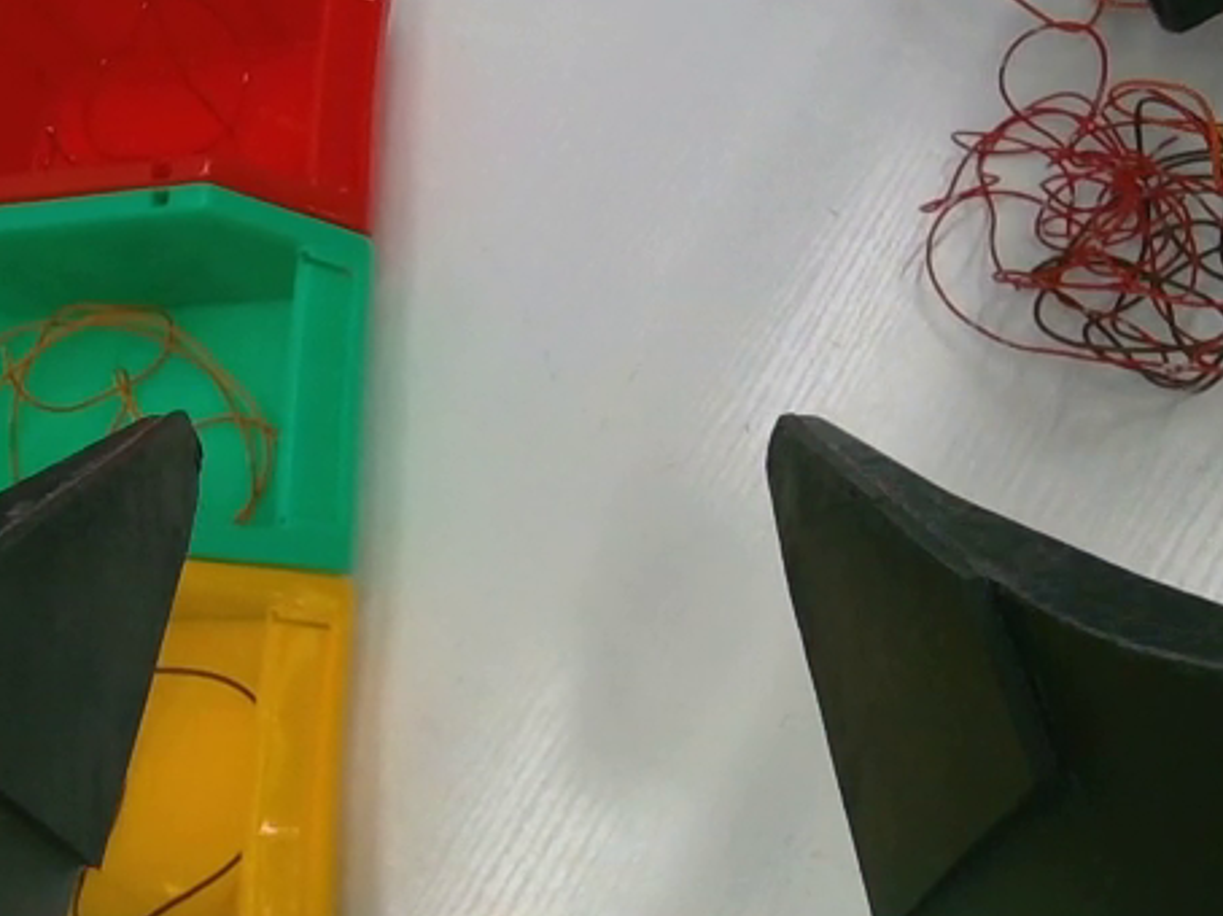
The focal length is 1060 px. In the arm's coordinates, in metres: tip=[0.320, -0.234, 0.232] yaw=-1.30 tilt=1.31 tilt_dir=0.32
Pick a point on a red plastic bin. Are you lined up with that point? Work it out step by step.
Red plastic bin: at (195, 41)
Going straight down, the gripper lands at: (652, 633)
Gap right in the picture ~ -0.176 m
Gap up in the picture ~ 0.245 m
Picture right, in the arm's axes = (cos(yaw), sin(yaw)) = (cos(-1.30), sin(-1.30)) = (0.267, -0.964)
Picture up, in the arm's axes = (-sin(yaw), cos(yaw)) = (0.964, 0.267)
Move = gap right * picture right + gap up * picture up = -0.176 * (0.267, -0.964) + 0.245 * (0.964, 0.267) = (0.189, 0.235) m
Target = tip + move = (0.320, -0.234) + (0.189, 0.235) = (0.509, 0.001) m
Distance to move = sqrt(0.189**2 + 0.235**2) = 0.302 m
Lined up (within 0.02 m)? 0.302 >= 0.02, so no
